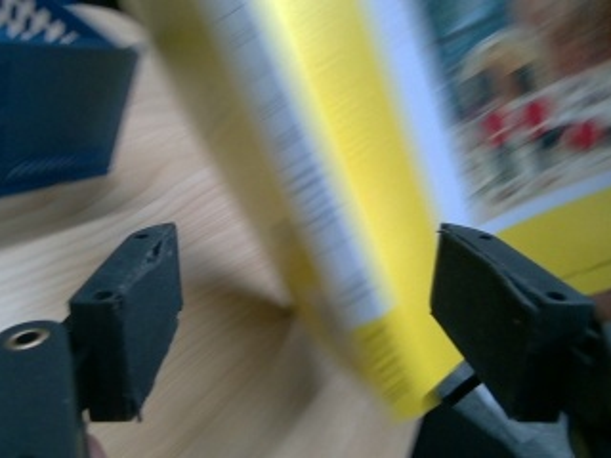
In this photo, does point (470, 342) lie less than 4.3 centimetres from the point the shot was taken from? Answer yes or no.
No.

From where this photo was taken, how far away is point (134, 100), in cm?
That's 40.7 centimetres.

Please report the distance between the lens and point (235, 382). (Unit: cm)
Somewhere near 21.8 centimetres.

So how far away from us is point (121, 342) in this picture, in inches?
Roughly 2.6 inches from the viewpoint.

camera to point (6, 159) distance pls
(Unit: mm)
That's 219 millimetres.

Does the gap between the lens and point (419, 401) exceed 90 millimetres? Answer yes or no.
Yes.

